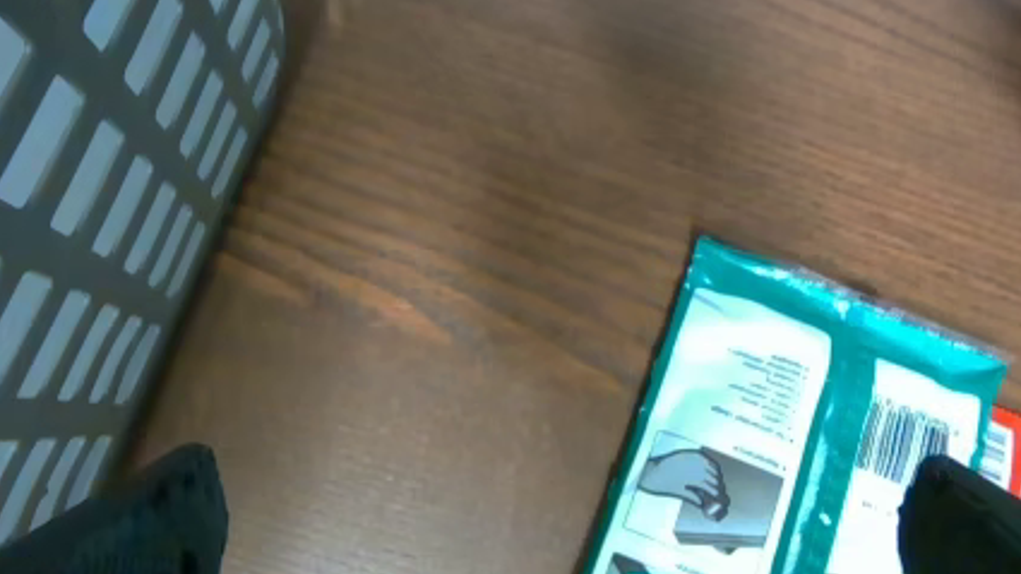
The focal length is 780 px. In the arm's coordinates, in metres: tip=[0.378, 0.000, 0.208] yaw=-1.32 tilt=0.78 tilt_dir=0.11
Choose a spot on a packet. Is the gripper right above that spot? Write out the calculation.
Packet: at (813, 390)
Where the gripper would land: (491, 483)
Gap right in the image ≈ 0.124 m
Gap up in the image ≈ 0.036 m
Image right, in the arm's axes = (cos(yaw), sin(yaw)) = (cos(-1.32), sin(-1.32)) = (0.248, -0.969)
Image up, in the arm's axes = (-sin(yaw), cos(yaw)) = (0.969, 0.248)
Move = gap right × image right + gap up × image up = 0.124 × (0.248, -0.969) + 0.036 × (0.969, 0.248) = (0.066, -0.111) m
Goal = tip + move = (0.378, 0.000) + (0.066, -0.111) = (0.444, -0.111) m
Distance to move = √(0.066² + (-0.111)²) = 0.129 m
Lined up (within 0.02 m)? 0.129 ≥ 0.02, so no
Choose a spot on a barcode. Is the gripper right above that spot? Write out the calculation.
Barcode: at (902, 433)
Where the gripper would land: (491, 483)
Gap right in the image ≈ 0.159 m
Gap up in the image ≈ 0.021 m
Image right, in the arm's axes = (cos(yaw), sin(yaw)) = (cos(-1.32), sin(-1.32)) = (0.248, -0.969)
Image up, in the arm's axes = (-sin(yaw), cos(yaw)) = (0.969, 0.248)
Move = gap right × image right + gap up × image up = 0.159 × (0.248, -0.969) + 0.021 × (0.969, 0.248) = (0.060, -0.149) m
Goal = tip + move = (0.378, 0.000) + (0.060, -0.149) = (0.438, -0.149) m
Distance to move = √(0.060² + (-0.149)²) = 0.161 m
Lined up (within 0.02 m)? 0.161 ≥ 0.02, so no
